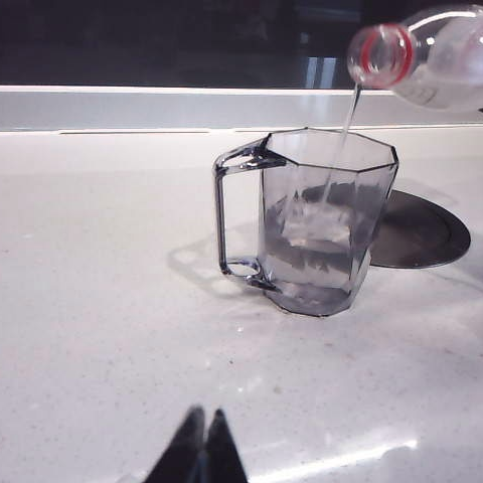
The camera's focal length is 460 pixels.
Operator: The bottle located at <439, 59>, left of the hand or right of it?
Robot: Right
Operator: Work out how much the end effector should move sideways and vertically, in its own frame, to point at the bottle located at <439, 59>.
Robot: 11.0 cm to the right / 4.5 cm up
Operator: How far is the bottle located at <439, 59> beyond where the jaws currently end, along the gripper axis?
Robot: Roughly 20.6 cm
